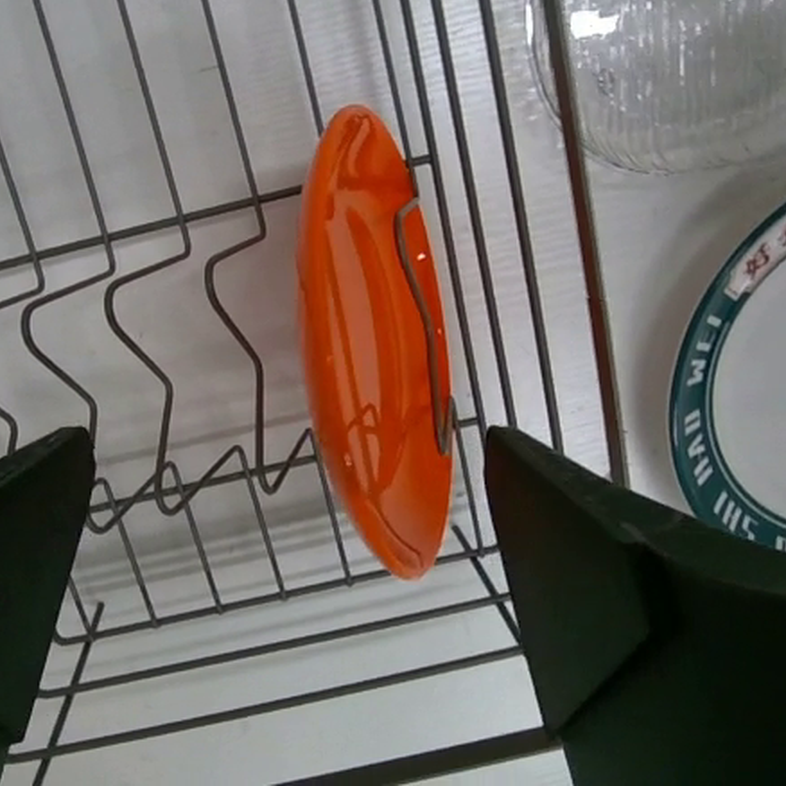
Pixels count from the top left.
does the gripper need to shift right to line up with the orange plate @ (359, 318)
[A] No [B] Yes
B
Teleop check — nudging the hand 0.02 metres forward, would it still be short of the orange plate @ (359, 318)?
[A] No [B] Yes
B
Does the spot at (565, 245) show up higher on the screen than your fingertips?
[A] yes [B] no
A
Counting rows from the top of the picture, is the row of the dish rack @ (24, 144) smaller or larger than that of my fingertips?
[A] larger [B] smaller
B
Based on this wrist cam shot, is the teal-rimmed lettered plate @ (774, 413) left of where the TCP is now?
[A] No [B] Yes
A
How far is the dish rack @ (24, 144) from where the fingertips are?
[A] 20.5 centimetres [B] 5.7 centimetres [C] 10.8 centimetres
A
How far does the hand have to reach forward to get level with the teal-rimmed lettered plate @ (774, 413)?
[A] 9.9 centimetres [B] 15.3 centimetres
A
